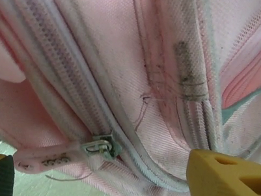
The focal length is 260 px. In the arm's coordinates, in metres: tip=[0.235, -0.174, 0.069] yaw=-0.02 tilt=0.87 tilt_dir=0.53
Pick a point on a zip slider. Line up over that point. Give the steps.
Zip slider: at (99, 147)
Spot straight below the gripper: (99, 165)
Error right in the picture ~ -0.003 m
Error up in the picture ~ 0.008 m
Picture right, in the arm's axes = (cos(yaw), sin(yaw)) = (cos(-0.02), sin(-0.02)) = (1.000, -0.020)
Picture up, in the arm's axes = (-sin(yaw), cos(yaw)) = (0.020, 1.000)
Move = error right * picture right + error up * picture up = -0.003 * (1.000, -0.020) + 0.008 * (0.020, 1.000) = (-0.003, 0.008) m
Target = tip + move = (0.235, -0.174) + (-0.003, 0.008) = (0.232, -0.166) m
Distance to move = sqrt((-0.003)**2 + 0.008**2) = 0.009 m
Lined up already (within 0.02 m)? 0.009 < 0.02, so yes
